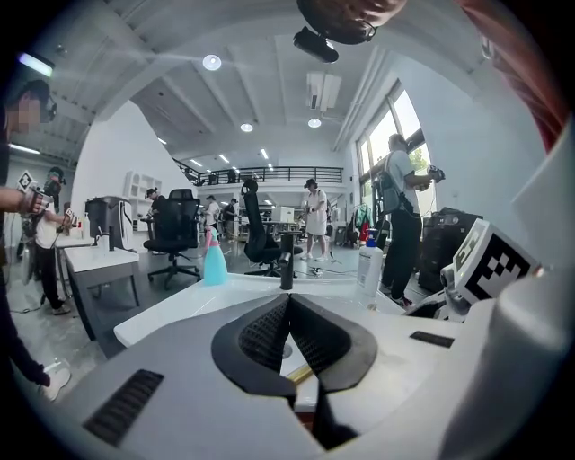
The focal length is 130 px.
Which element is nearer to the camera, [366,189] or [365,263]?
[365,263]

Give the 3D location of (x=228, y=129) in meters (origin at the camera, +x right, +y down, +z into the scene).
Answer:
(-3.253, -5.371, 6.164)

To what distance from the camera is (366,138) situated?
14.648 ft

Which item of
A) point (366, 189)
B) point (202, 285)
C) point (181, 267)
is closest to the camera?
point (202, 285)

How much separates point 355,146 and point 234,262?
6.671 metres

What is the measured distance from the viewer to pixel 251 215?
4.612ft

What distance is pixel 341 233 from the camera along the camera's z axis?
5895 mm

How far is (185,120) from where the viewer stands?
16.090ft

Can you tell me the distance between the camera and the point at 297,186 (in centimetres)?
677.8

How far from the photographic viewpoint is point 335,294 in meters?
0.397

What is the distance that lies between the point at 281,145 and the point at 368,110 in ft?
14.467

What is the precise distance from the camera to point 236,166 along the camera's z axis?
7.065 meters

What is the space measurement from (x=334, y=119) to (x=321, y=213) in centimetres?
491.6

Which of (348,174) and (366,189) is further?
(348,174)

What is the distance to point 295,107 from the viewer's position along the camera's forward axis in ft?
15.828

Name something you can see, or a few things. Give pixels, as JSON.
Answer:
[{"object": "desk", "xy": [98, 261]}]

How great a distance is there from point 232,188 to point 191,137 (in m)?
4.350

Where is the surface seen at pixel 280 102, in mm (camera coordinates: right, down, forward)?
(-323, -5506, 4740)
